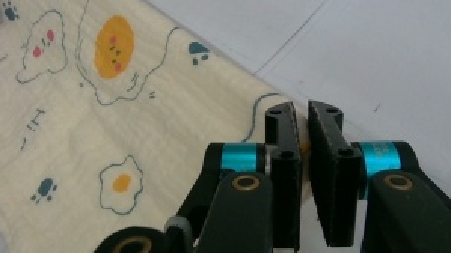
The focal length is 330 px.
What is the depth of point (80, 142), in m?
0.19
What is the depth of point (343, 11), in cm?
16.8
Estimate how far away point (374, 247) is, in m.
0.07
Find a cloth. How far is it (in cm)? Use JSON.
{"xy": [94, 98], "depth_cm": 19.9}
